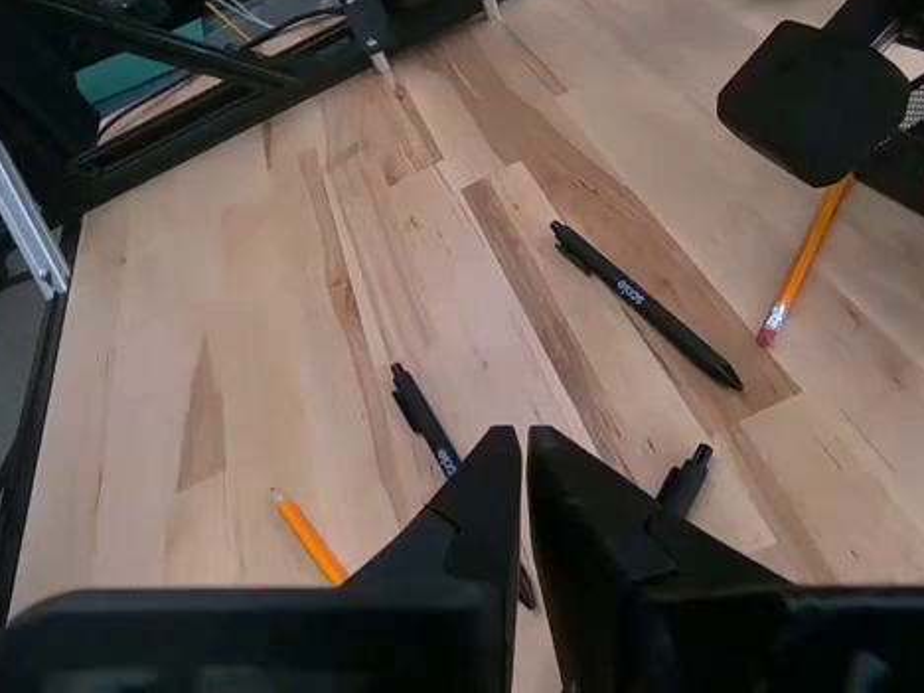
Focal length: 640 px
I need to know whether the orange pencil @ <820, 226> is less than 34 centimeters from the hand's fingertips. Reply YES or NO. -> YES.
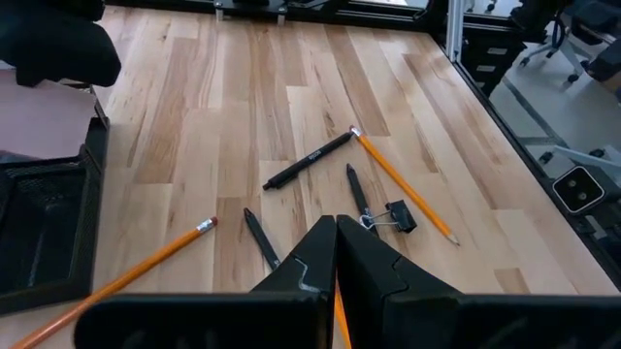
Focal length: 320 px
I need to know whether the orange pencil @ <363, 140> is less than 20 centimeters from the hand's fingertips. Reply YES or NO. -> NO.
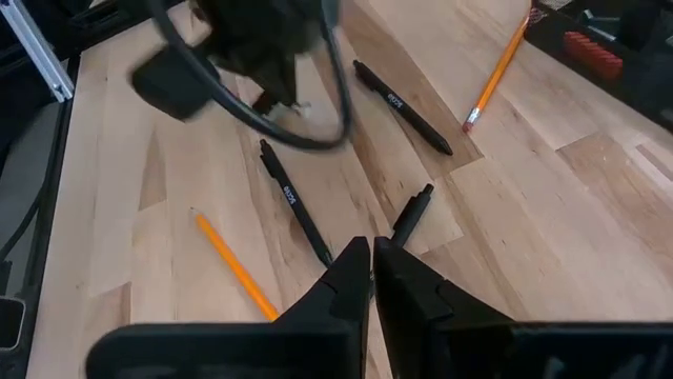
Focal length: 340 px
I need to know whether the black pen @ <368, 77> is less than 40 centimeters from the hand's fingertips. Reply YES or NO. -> YES.
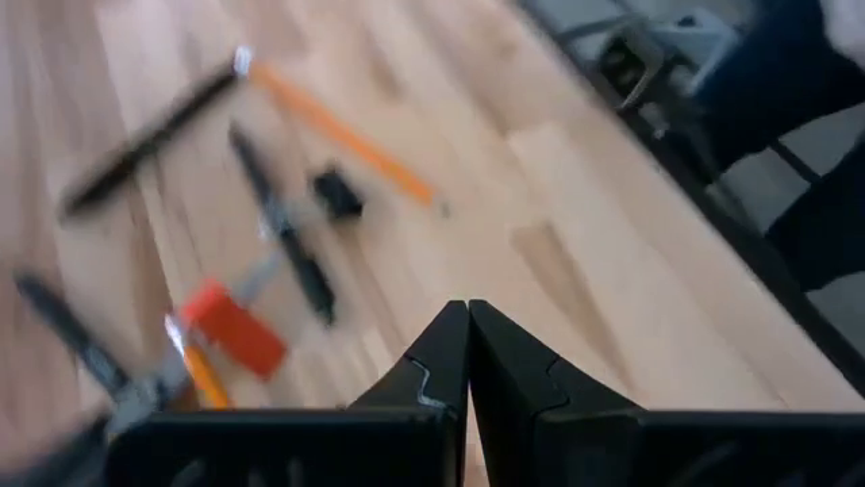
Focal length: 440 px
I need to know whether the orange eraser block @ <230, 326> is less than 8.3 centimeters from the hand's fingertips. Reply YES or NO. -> NO.
